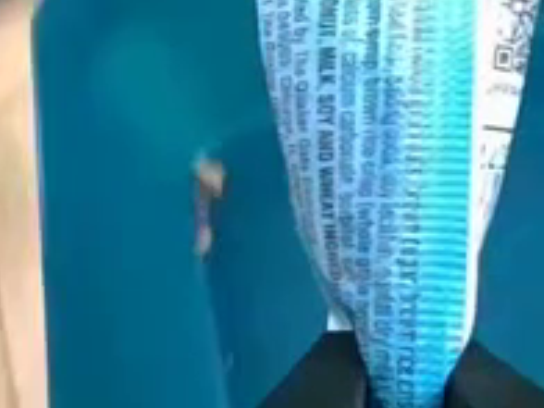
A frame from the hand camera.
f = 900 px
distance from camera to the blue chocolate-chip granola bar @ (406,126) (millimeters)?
87

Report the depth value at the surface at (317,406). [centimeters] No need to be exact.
8

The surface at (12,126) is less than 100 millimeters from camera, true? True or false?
False

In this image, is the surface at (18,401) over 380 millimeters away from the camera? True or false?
False

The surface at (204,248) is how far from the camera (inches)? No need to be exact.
9

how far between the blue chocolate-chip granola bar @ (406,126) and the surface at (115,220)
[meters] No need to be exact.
0.11

